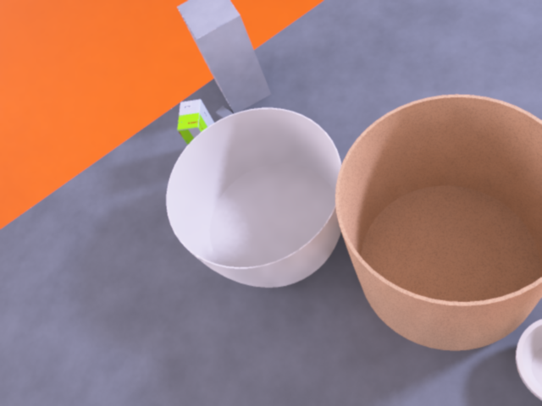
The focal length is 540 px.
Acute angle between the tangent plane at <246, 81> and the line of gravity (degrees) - 0 deg
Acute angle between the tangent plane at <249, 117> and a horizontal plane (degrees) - 89 deg
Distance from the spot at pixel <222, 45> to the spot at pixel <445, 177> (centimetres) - 32 cm
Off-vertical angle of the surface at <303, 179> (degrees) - 90 deg
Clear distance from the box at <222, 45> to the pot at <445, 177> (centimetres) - 25 cm
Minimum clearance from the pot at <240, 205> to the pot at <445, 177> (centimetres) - 1 cm
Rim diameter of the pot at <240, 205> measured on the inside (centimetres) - 20 cm
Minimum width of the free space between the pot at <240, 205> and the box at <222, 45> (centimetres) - 9 cm
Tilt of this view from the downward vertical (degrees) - 31 deg
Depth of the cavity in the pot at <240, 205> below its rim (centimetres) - 11 cm
